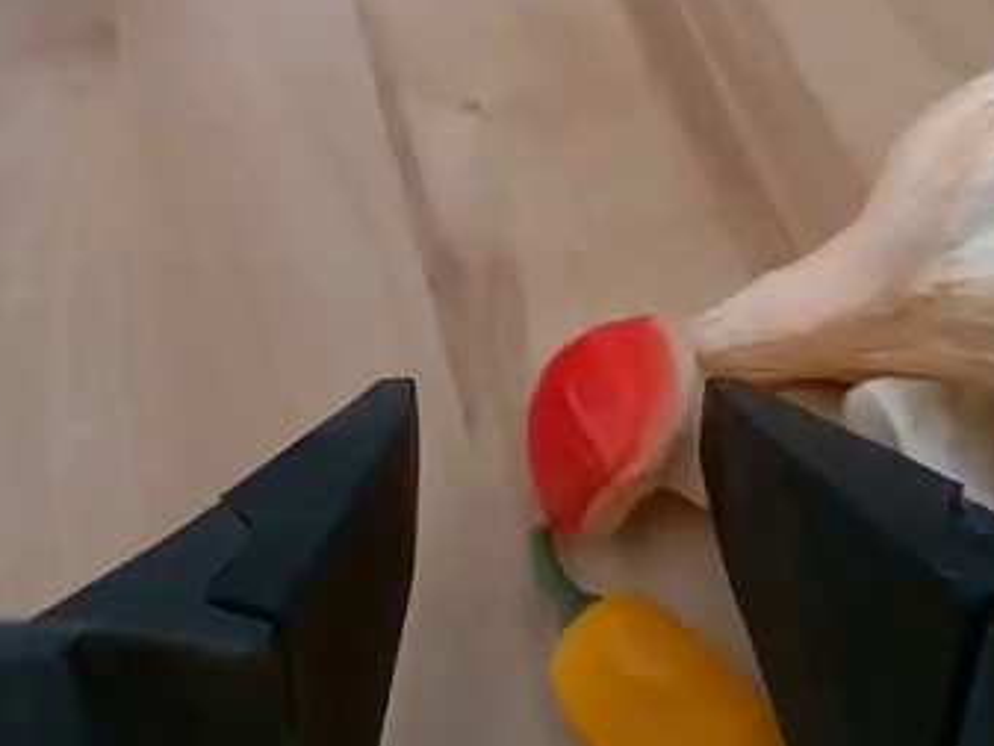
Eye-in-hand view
Prompt: If you faced the camera, which of your ears, left or right, would be farther from the yellow-orange pepper at [662, 691]?
Response: right

Prompt: Would taping a card over the left half of the image leave the yellow-orange pepper at [662, 691] mostly uncovered?
Response: yes

